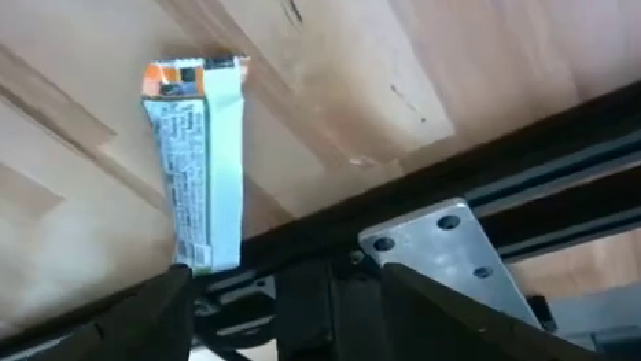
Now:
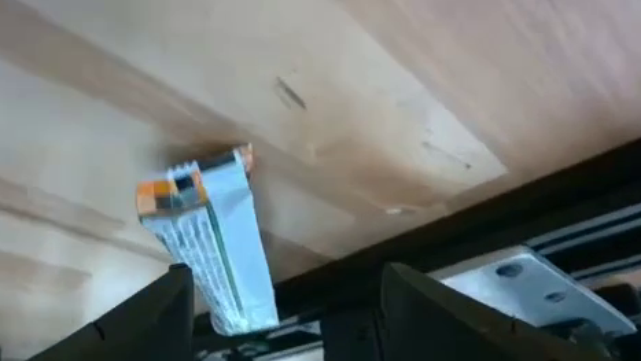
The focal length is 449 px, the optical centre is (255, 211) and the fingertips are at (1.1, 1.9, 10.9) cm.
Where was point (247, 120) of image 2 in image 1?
[251, 27]
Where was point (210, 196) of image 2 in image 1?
[207, 93]
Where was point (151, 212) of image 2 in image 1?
[154, 95]
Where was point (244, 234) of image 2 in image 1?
[229, 143]
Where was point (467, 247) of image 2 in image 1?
[414, 202]
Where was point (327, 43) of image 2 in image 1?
out of view
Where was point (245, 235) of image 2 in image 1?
[229, 144]
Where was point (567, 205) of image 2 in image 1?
[499, 165]
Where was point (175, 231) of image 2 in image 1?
[171, 116]
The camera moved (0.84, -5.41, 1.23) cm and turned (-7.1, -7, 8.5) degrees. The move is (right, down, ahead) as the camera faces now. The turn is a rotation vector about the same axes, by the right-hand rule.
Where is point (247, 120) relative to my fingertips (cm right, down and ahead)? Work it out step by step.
Same point in image 1: (251, 27)
Lens distortion: small
With the camera's turn undone = (251, 27) rotated by (7.1, 7, -8.5) degrees = (274, -44)
Shift in y = -44 - 120 = -164 px
Pixels from centre = -44 - 211 = -255 px
Depth = (focal length * move down - pixels from centre * move ahead) / shift = (449 * (-5.41) - (-255) * 1.23) / (-164) = (-2429.09 - (-313.65)) / (-164) = -2115.44 / (-164) = 12.9 cm
Right of the camera = (x - centre x) * depth / focal length = (247 - 255) * 12.9 / 449 = -0.2 cm
Down from the camera = (y - centre y) * depth / focal length = (120 - 211) * 12.9 / 449 = -2.6 cm
Offset = (right, down, depth) - fingertips = (-0.2, -2.6, 12.9) - (1.1, 1.9, 10.9) = (-1.3, -4.5, 2.0) cm
Between the fingers? no
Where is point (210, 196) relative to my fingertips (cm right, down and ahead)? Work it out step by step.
Same point in image 1: (207, 93)
Lens distortion: small
With the camera's turn undone = (207, 93) rotated by (7.1, 7, -8.5) degrees = (239, 37)
Shift in y = 37 - 196 = -159 px
Pixels from centre = 37 - 211 = -174 px
Depth = (focal length * move down - pixels from centre * move ahead) / shift = (449 * (-5.41) - (-174) * 1.23) / (-159) = (-2429.09 - (-214.02)) / (-159) = -2215.07 / (-159) = 13.9 cm
Right of the camera = (x - centre x) * depth / focal length = (210 - 255) * 13.9 / 449 = -1.4 cm
Down from the camera = (y - centre y) * depth / focal length = (196 - 211) * 13.9 / 449 = -0.5 cm
Offset = (right, down, depth) - fingertips = (-1.4, -0.5, 13.9) - (1.1, 1.9, 10.9) = (-2.5, -2.4, 3.0) cm
Between the fingers? no
